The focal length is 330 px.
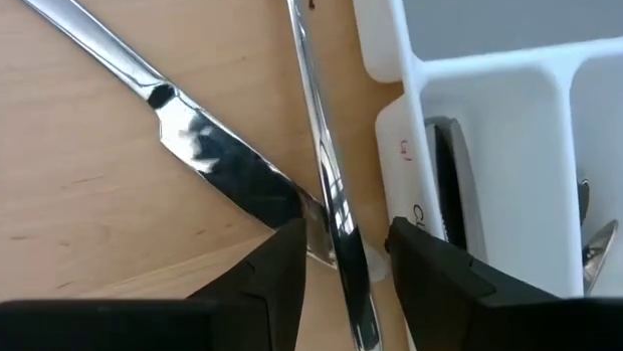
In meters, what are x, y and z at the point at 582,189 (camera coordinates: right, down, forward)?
(0.115, 0.006, 0.135)

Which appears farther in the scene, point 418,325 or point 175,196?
point 175,196

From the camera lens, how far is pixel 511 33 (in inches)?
5.74

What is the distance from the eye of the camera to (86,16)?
10.6 centimetres

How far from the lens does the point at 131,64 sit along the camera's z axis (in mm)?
109

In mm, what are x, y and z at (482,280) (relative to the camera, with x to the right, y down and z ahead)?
(34, 21, 64)

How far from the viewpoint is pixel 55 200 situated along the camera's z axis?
4.28 inches

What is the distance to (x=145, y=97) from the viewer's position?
0.362 ft

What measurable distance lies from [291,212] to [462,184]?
0.215 ft

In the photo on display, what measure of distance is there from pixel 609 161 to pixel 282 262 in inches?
5.68

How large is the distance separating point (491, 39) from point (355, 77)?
65 mm

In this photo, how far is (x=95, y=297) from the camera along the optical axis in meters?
0.11

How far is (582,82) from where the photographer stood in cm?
12.7

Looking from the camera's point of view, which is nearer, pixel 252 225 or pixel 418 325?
pixel 418 325

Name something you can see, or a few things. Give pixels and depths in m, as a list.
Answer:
- knife [197,134]: 0.113 m

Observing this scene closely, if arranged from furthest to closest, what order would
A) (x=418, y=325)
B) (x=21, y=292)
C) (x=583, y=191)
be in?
(x=583, y=191), (x=21, y=292), (x=418, y=325)

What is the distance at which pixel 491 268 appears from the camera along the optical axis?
69mm

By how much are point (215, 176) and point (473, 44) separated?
121 millimetres
